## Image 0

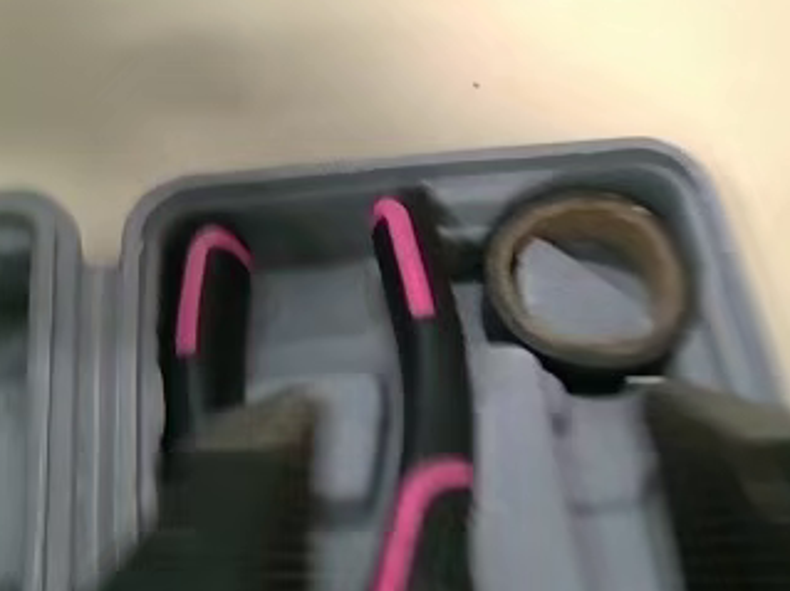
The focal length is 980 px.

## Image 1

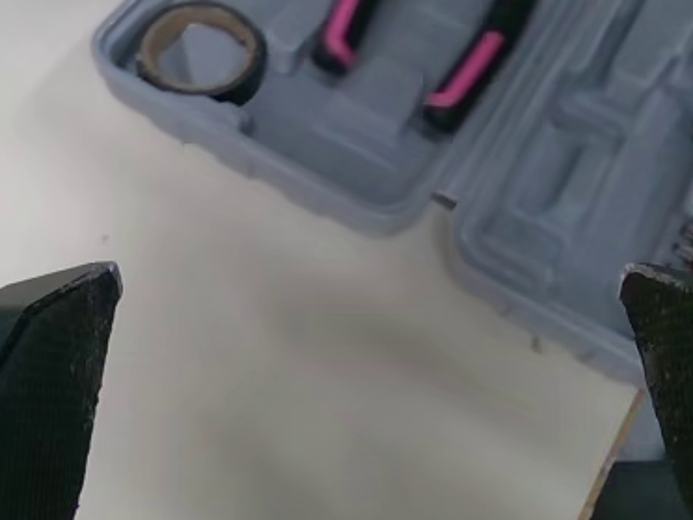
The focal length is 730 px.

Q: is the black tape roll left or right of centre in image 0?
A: right
